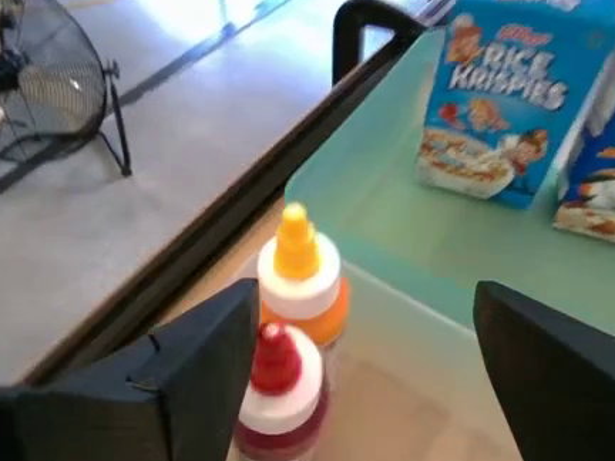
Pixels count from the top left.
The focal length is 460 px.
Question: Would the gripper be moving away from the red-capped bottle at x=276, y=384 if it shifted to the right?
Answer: Yes.

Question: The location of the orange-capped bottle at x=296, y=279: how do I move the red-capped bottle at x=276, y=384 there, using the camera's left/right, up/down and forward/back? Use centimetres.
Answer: 0.5 right, 2.8 up and 1.2 forward

